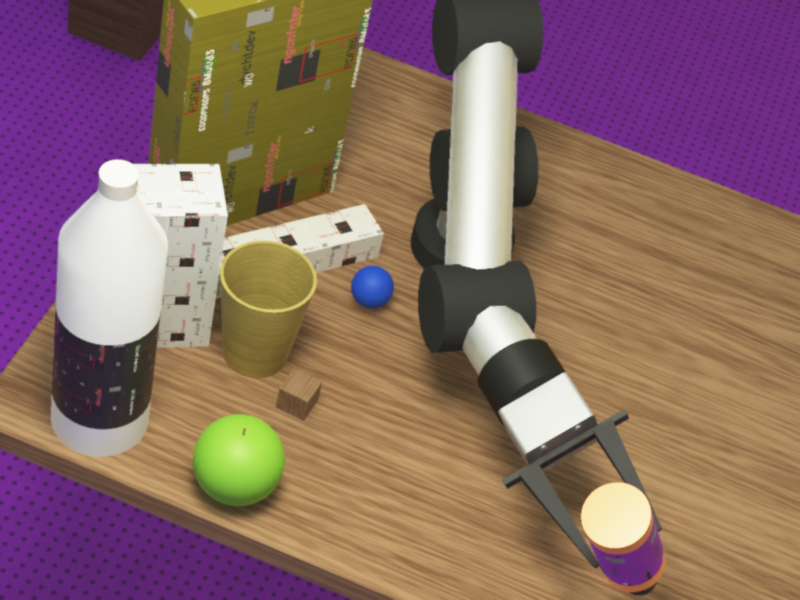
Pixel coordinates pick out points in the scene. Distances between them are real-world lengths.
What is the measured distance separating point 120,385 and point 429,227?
1.378ft

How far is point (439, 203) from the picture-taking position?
171.7 centimetres

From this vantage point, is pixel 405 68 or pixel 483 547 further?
pixel 405 68

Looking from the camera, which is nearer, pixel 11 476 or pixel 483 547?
pixel 483 547

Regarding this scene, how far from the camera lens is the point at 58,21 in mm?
3055

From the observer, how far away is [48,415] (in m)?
1.571

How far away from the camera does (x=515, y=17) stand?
164.9 centimetres

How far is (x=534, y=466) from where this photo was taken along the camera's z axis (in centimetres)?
147.5

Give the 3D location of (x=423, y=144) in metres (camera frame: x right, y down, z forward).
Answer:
(0.026, -0.171, 1.903)

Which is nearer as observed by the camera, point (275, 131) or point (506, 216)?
point (506, 216)

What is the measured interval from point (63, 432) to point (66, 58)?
1572mm

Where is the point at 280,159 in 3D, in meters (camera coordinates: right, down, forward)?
(-0.120, -0.141, 1.738)

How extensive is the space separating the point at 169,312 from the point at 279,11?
11.63 inches

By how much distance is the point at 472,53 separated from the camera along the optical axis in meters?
1.642

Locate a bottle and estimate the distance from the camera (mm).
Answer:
(624, 537), 1359 mm

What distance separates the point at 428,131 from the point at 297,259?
1.198 feet

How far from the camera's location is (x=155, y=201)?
1.521 meters

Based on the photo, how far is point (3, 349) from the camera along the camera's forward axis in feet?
8.358
